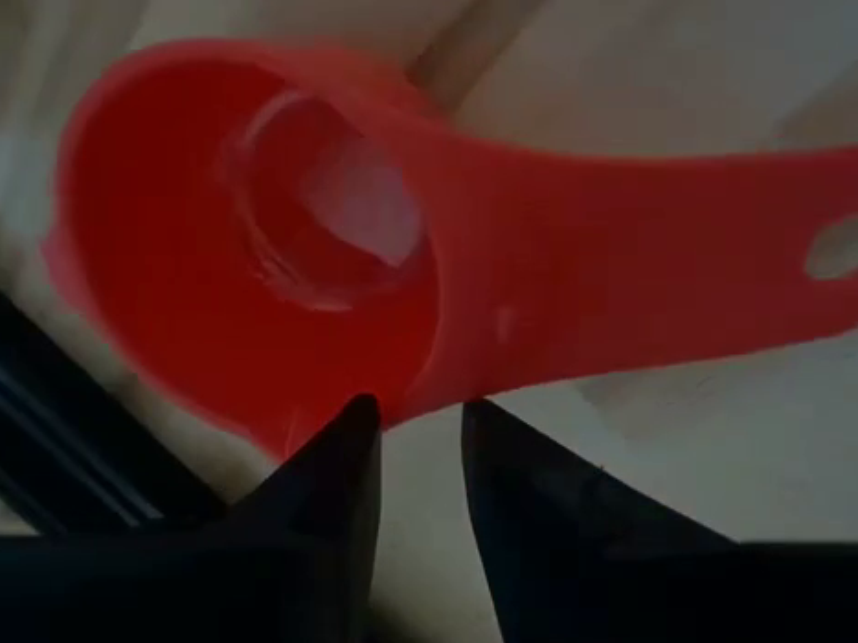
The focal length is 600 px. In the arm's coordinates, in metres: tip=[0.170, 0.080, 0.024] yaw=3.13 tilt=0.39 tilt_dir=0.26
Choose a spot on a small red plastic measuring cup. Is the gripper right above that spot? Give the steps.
Small red plastic measuring cup: at (265, 267)
Where the gripper would land: (442, 411)
Error right in the picture ≈ -0.051 m
Error up in the picture ≈ 0.016 m
Picture right, in the arm's axes = (cos(yaw), sin(yaw)) = (cos(3.13), sin(3.13)) = (-1.000, 0.012)
Picture up, in the arm's axes = (-sin(yaw), cos(yaw)) = (-0.012, -1.000)
Move = error right × picture right + error up × picture up = -0.051 × (-1.000, 0.012) + 0.016 × (-0.012, -1.000) = (0.051, -0.017) m
Goal = tip + move = (0.170, 0.080) + (0.051, -0.017) = (0.221, 0.063) m
Length of the move = √(0.051² + (-0.017)²) = 0.054 m
Lined up (within 0.02 m)? 0.054 ≥ 0.02, so no
